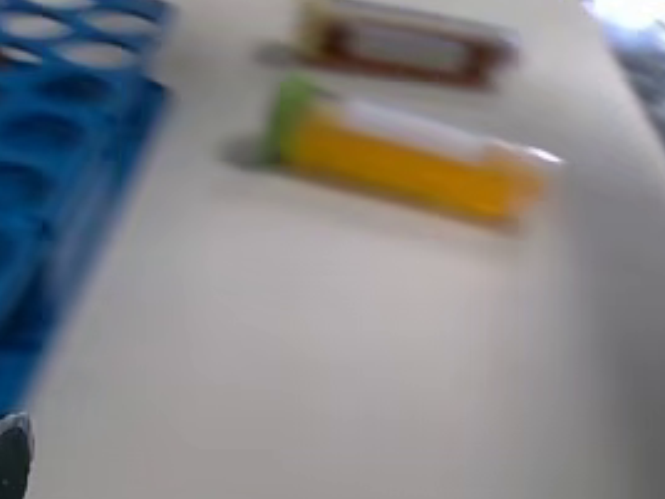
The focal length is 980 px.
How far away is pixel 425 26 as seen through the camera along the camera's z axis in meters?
0.51

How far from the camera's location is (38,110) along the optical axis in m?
0.32

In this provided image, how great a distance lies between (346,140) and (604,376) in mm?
141

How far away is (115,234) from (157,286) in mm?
35

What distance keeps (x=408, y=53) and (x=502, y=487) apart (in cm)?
29.5

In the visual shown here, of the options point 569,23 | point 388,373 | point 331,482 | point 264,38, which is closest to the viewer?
point 331,482

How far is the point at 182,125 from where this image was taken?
0.43 meters

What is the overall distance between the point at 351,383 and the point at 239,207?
106mm

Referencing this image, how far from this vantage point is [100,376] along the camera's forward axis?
0.923 feet

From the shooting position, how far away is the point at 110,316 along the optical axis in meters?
0.31

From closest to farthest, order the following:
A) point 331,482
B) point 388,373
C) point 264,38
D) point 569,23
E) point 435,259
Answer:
1. point 331,482
2. point 388,373
3. point 435,259
4. point 264,38
5. point 569,23

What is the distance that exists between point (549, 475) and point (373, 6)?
30.8 cm

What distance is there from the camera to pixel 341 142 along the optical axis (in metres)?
0.40

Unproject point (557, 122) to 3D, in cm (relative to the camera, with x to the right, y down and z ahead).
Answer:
(11.0, -6.1, 49.6)

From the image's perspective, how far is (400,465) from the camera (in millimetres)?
268

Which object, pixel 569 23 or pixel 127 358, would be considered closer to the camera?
pixel 127 358

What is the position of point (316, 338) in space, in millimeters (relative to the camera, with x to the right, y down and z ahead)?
(-5, 29, 313)

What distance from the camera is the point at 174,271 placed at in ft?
1.09

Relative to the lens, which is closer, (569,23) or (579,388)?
(579,388)

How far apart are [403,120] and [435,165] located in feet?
0.08

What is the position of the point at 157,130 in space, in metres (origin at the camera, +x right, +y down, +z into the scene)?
(-0.074, -0.050, 0.418)

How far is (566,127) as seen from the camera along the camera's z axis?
0.49 meters
